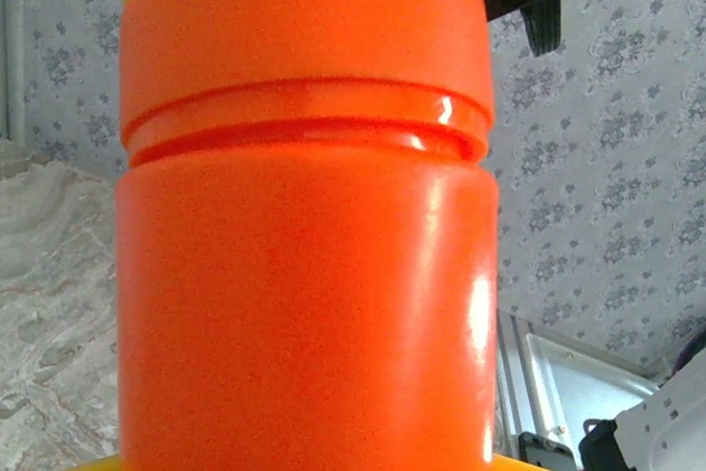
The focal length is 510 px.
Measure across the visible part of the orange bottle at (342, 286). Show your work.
Physical size ≈ 4.5 cm
Edge pixels: (117, 286), (496, 286)
Size in pixels = 496 - 117 = 379 px
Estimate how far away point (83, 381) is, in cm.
45.7
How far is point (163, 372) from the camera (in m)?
0.06
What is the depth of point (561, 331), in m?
0.78
